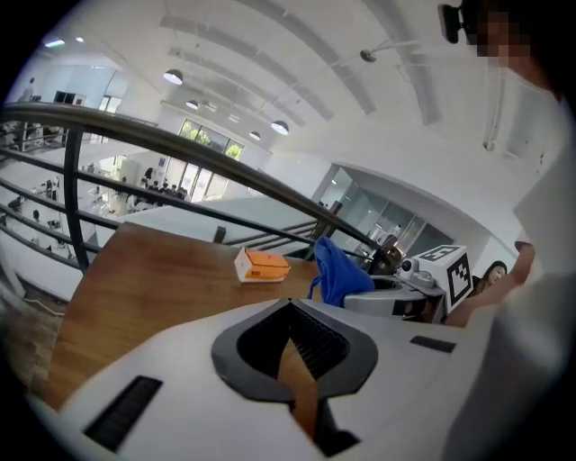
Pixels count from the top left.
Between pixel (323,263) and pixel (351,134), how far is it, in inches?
It comes to 160.9 inches.

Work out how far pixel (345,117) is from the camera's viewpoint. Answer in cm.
It's 307.4 centimetres away.

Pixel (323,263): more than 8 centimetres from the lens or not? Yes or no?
yes

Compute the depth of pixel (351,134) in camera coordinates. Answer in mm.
It's roughly 2888 millimetres from the lens.

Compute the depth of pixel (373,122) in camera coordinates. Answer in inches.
I'd say 94.6 inches.

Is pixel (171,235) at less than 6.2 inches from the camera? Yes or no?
no

